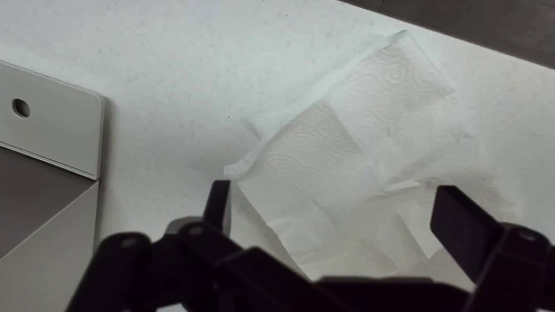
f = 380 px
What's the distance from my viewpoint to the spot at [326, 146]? 367 millimetres.
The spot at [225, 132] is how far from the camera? 380 millimetres.
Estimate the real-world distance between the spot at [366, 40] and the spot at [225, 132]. 159 millimetres.
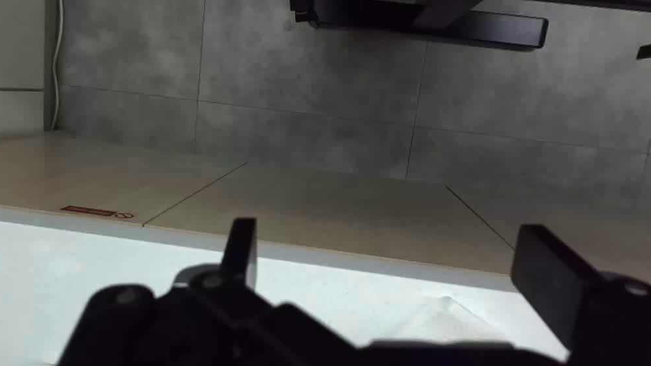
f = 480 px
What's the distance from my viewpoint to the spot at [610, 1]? 521 millimetres.
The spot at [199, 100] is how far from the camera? 1344 millimetres.
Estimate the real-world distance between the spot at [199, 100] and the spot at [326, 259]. 976 millimetres.
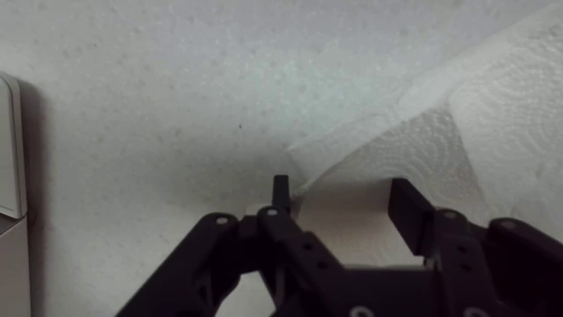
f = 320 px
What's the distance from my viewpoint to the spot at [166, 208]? 224 millimetres.
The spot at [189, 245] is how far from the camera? 102 millimetres.
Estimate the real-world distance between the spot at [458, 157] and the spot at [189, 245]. 144 millimetres.
